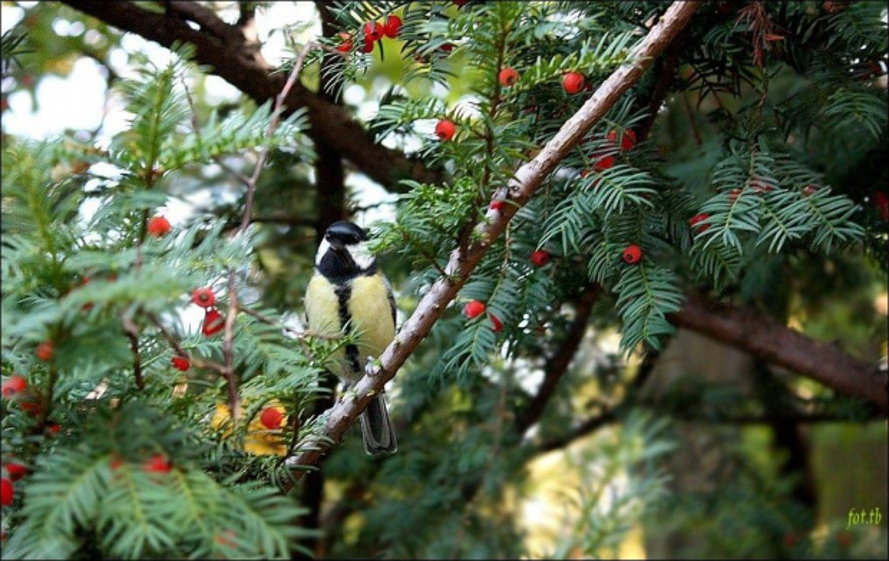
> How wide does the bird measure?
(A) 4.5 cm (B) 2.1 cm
(A) 4.5 cm
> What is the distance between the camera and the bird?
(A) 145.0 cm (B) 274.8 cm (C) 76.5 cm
(C) 76.5 cm
